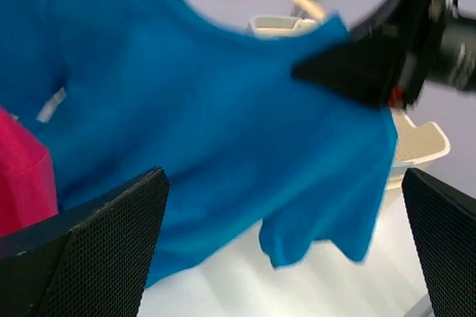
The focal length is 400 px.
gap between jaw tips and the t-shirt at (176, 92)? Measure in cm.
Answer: 22.6cm
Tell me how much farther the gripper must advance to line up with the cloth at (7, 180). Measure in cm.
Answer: 6.5cm
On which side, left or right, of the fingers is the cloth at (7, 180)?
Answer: left
